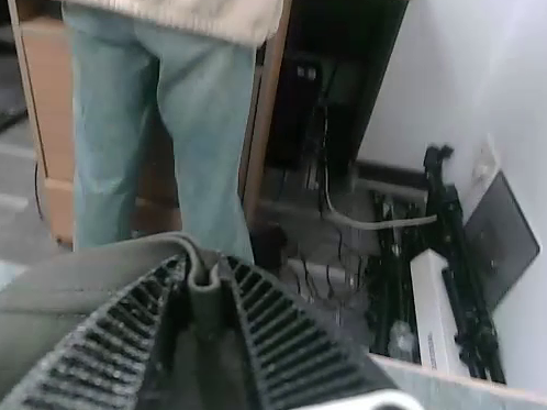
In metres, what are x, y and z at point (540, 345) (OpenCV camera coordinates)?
(0.451, 0.237, 0.889)

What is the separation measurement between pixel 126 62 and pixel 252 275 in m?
0.76

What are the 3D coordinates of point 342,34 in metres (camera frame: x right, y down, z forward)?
(0.189, -0.471, 1.383)

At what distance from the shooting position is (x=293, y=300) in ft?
0.36

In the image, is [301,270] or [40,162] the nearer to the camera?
[40,162]

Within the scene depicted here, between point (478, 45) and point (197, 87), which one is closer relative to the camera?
point (197, 87)

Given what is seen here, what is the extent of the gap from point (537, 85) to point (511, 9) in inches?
11.14

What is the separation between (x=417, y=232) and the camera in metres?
1.40

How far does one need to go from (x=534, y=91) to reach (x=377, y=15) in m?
0.44

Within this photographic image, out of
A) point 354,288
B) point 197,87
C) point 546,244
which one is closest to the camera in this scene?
point 197,87

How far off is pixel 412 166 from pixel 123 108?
1057 mm

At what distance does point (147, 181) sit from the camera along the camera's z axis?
108.6cm

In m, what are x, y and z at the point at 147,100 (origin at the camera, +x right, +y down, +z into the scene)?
(-0.224, -0.186, 0.870)

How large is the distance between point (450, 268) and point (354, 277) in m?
0.25

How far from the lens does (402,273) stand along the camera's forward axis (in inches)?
50.53

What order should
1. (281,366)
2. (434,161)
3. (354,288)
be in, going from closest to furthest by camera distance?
(281,366) → (354,288) → (434,161)

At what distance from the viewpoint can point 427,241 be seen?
136.7cm

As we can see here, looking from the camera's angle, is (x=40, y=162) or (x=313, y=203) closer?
(x=40, y=162)

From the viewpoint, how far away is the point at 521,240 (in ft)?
3.40

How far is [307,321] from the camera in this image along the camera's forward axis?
10.2 cm

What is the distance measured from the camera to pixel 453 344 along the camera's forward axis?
103.5 cm

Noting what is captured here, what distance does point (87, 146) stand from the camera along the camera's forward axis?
0.89m

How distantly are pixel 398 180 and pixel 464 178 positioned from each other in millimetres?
260
